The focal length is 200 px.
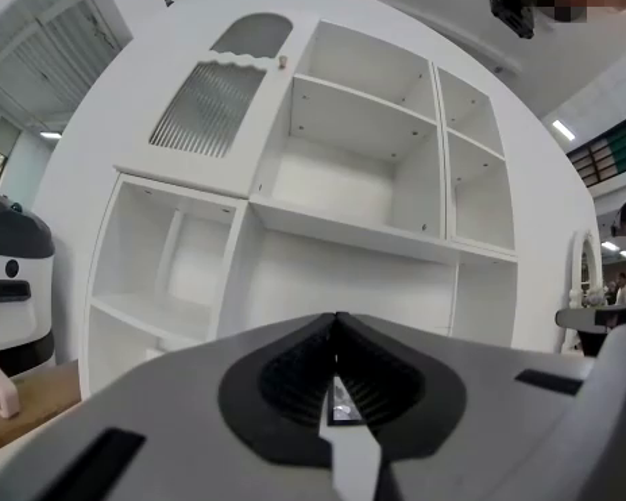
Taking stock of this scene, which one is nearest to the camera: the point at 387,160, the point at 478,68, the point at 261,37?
the point at 261,37

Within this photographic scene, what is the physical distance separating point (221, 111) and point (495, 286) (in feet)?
2.731

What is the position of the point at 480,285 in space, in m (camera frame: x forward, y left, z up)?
(0.532, -0.526, -0.131)

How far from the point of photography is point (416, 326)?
642 millimetres

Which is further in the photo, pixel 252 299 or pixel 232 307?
pixel 252 299

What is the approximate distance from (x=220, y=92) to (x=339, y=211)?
44.6cm

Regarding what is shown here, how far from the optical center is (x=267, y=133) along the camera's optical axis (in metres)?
0.331

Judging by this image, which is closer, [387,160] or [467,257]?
[467,257]

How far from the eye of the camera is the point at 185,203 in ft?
1.246

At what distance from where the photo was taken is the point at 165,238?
501mm

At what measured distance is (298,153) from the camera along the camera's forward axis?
0.604 metres

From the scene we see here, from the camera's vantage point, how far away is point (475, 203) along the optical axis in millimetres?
566

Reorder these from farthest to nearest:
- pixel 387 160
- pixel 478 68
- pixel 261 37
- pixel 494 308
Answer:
pixel 478 68 > pixel 387 160 > pixel 494 308 > pixel 261 37

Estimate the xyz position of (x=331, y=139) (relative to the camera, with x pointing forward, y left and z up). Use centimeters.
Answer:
(58.0, -5.4, 35.0)

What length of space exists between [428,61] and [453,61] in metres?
0.876

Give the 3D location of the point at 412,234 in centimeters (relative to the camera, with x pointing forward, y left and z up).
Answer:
(36.7, -19.2, 2.8)

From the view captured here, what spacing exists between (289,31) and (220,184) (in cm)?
48.2

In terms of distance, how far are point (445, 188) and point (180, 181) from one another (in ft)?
1.782

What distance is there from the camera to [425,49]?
2.532 ft

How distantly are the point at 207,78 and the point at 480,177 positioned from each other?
864 millimetres

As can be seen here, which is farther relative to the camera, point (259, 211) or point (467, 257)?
point (467, 257)

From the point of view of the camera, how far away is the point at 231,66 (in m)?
0.335

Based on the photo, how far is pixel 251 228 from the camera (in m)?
0.411
